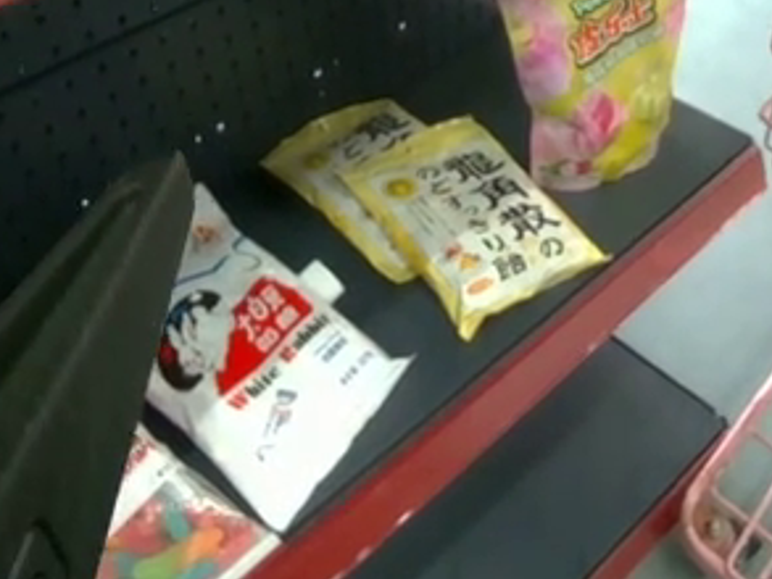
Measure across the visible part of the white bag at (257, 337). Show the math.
Actual size ≈ 11.9 cm
Opposite edges: (182, 428), (304, 283)
Size in the image = √((304 − 182)² + (428 − 283)²) = 189 px
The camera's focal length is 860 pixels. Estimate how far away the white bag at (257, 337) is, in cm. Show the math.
Distance = focal length × actual size ÷ size in the image = 860 × 11.9 ÷ 189 = 54.1 cm
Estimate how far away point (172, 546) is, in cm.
48.4
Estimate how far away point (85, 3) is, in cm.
57.0
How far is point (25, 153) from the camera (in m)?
0.58
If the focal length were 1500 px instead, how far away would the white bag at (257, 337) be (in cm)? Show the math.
Distance = focal length × actual size ÷ size in the image = 1500 × 11.9 ÷ 189 = 94.4 cm
